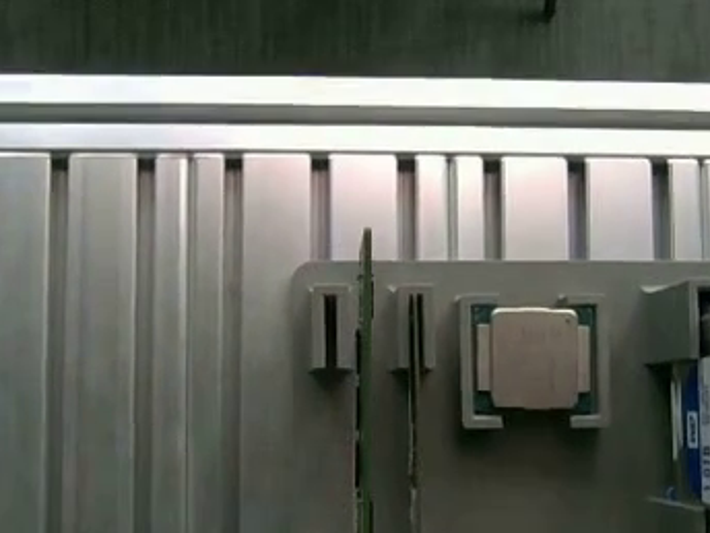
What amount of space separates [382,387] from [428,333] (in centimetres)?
3.7

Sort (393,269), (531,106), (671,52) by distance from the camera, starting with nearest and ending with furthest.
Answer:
1. (393,269)
2. (531,106)
3. (671,52)

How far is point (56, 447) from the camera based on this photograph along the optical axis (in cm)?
35.4

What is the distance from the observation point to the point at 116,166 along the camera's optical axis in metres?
0.376

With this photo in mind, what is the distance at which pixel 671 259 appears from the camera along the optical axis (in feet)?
1.274

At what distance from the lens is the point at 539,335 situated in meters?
0.353

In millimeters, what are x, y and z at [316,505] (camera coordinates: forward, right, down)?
(350, -17, 105)

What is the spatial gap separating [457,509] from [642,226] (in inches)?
6.20

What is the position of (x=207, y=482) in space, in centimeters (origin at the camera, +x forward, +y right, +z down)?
(35.3, -6.6, 9.6)

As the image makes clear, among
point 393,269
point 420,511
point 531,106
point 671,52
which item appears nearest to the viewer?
point 420,511

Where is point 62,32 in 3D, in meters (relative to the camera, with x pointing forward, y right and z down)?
(1.264, -0.444, -0.353)

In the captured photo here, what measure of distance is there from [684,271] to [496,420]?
114 millimetres

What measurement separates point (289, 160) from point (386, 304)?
0.081 meters

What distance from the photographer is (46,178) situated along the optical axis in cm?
37.3

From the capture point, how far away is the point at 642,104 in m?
0.400

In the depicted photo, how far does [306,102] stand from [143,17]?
38.96 inches

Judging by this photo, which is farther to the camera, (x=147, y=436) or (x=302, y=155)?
(x=302, y=155)

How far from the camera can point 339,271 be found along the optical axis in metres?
0.368

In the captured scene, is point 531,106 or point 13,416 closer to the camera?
point 13,416

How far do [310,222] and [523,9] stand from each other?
3.516 ft

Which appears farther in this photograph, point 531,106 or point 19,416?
point 531,106

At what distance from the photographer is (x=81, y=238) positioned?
0.369m

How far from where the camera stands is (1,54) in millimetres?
1248
